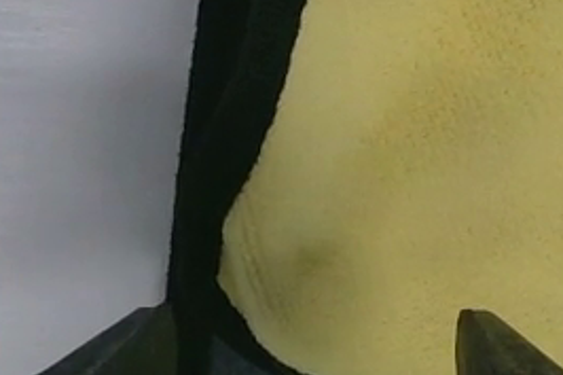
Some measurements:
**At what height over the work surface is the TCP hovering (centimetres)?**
The tool tip's height over the work surface is 3.9 centimeters.

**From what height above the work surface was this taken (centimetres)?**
The lens's height over the work surface is 16.9 centimeters.

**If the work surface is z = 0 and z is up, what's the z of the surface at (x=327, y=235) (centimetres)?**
Measured up from the work surface, the surface at (x=327, y=235) is at 0.0 centimeters.

